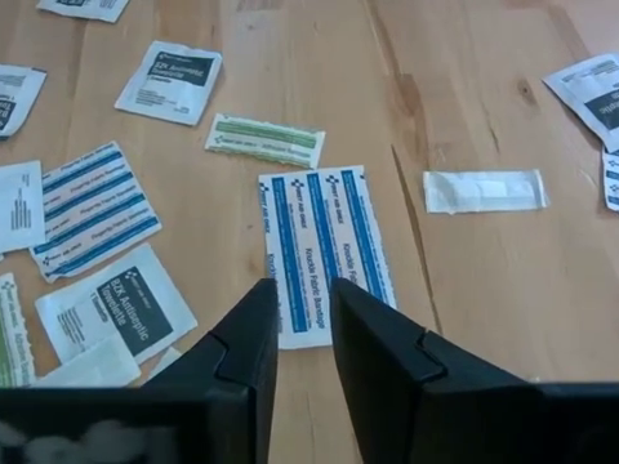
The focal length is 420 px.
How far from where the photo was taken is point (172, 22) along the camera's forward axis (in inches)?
10.18

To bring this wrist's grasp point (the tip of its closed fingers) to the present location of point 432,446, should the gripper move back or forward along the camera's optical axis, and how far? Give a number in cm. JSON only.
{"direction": "back", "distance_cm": 5.4}

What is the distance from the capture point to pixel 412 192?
215mm

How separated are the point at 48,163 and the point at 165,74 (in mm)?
83

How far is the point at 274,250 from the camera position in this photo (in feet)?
0.65

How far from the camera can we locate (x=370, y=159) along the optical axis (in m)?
0.22

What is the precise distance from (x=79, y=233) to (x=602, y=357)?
0.24 metres

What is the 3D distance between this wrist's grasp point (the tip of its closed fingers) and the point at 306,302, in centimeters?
7.8

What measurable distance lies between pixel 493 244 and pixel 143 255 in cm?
16.4

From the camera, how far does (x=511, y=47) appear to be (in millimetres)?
261

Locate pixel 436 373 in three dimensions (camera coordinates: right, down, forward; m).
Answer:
(0.018, 0.020, 0.063)

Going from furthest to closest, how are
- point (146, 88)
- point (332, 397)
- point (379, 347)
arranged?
1. point (146, 88)
2. point (332, 397)
3. point (379, 347)

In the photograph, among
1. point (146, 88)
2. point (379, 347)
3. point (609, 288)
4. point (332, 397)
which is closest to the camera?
point (379, 347)

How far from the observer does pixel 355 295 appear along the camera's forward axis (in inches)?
3.73

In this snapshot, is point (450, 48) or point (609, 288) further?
point (450, 48)

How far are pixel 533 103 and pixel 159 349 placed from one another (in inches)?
9.22

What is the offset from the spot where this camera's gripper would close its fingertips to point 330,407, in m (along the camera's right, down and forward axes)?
(0.007, 0.053, 0.060)

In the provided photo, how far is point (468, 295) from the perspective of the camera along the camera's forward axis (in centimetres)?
19.3

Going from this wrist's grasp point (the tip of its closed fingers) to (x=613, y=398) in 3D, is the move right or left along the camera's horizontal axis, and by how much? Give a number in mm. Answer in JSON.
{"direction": "right", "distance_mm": 25}

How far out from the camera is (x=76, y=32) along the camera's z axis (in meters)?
0.25

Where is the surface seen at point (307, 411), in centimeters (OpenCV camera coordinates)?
(-0.1, 7.2, 16.9)

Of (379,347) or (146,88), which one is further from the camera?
(146,88)

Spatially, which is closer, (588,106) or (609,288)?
(609,288)

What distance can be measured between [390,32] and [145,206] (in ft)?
0.59

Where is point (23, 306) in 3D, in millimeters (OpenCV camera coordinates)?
(-129, 33, 178)

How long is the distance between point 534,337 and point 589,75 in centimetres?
16.2

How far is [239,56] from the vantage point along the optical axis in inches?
9.78
